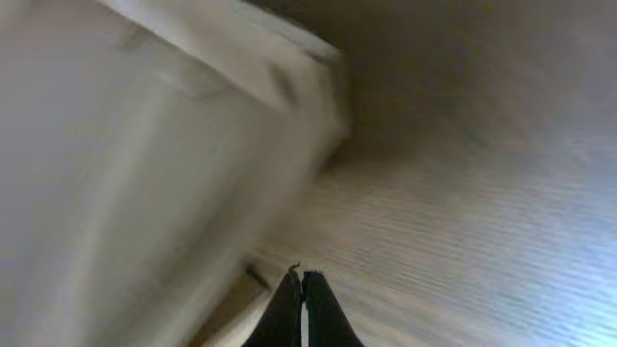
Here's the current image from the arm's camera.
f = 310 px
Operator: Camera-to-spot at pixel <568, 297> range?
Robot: approx. 0.097 metres
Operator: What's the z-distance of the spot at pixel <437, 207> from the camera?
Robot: approx. 0.113 metres
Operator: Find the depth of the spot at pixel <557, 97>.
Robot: approx. 0.086 metres
